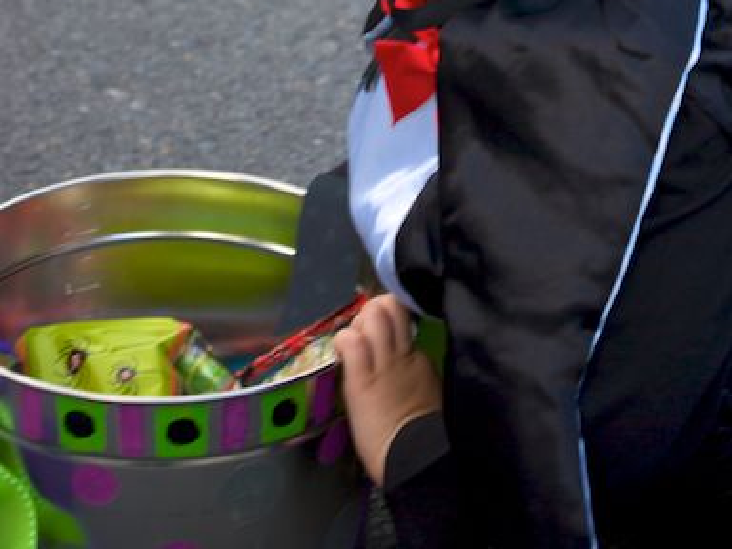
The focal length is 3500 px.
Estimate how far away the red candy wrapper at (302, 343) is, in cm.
148.9
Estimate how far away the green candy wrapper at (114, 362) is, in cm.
148.5
